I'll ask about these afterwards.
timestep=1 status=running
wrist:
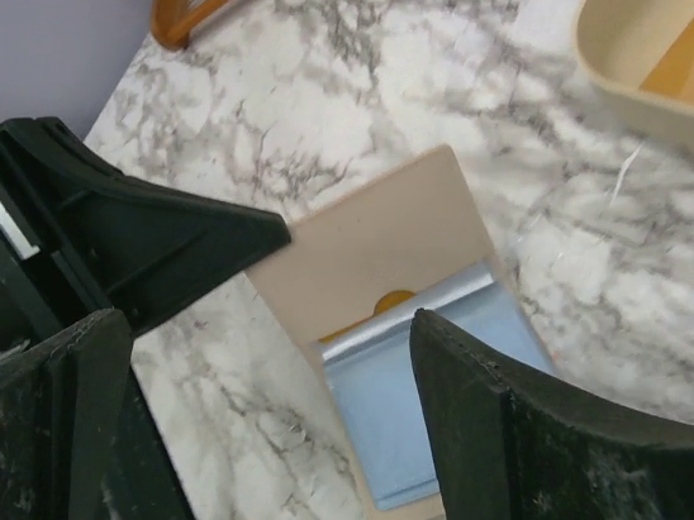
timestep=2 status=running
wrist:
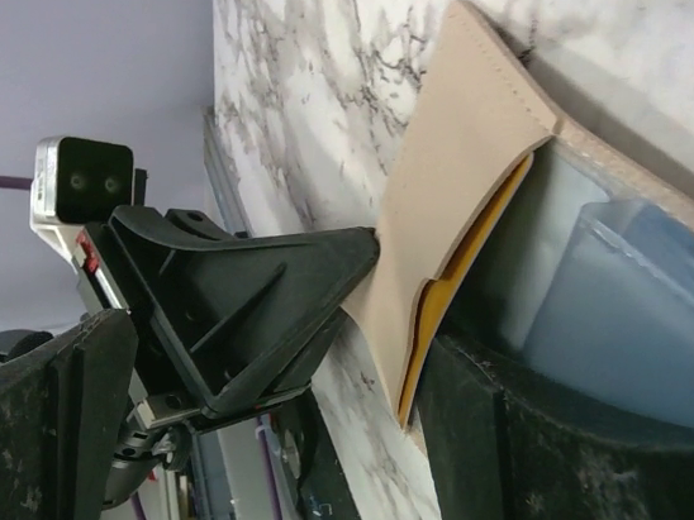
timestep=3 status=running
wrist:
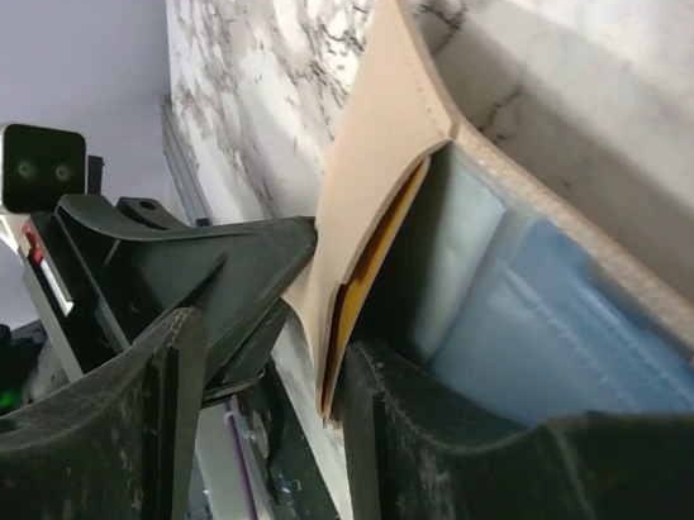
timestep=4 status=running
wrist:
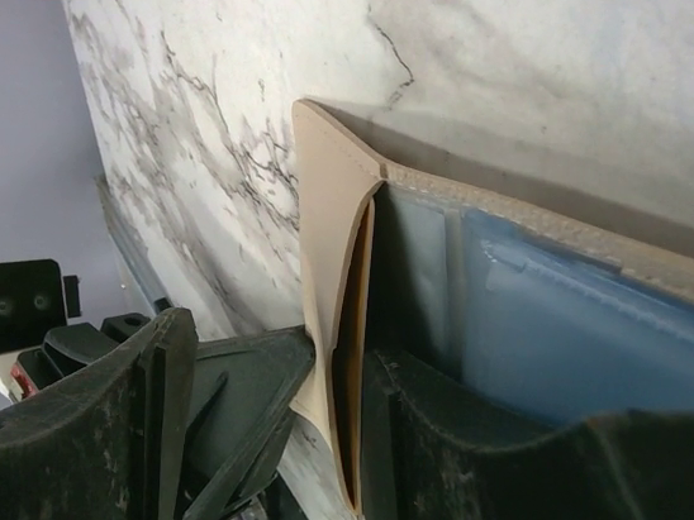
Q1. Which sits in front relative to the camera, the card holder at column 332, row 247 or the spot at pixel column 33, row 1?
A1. card holder at column 332, row 247

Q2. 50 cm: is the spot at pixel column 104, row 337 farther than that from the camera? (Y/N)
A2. N

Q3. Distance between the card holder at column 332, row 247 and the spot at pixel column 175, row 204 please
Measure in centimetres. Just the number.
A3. 18.4

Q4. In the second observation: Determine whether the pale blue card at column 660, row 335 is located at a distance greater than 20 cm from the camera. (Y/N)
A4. N

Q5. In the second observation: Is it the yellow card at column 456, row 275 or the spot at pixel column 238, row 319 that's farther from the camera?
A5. spot at pixel column 238, row 319

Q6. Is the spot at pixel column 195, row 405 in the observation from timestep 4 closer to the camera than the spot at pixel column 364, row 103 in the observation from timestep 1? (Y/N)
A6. Y

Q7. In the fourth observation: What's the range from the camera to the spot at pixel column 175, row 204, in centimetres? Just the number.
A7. 30.2

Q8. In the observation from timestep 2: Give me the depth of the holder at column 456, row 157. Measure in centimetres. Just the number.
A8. 13.1

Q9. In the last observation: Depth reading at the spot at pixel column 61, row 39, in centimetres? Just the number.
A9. 45.5

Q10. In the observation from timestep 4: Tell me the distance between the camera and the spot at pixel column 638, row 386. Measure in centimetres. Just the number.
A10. 8.1

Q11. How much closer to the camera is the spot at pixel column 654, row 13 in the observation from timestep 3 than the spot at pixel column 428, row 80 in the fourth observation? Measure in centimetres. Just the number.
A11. 2.3

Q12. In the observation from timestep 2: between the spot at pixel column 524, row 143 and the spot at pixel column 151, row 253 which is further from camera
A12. spot at pixel column 151, row 253

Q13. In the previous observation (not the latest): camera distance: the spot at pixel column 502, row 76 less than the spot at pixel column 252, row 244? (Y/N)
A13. Y

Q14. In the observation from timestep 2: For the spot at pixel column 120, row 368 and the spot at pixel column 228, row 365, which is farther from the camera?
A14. spot at pixel column 228, row 365

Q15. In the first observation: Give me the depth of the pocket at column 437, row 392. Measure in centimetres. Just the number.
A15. 12.5

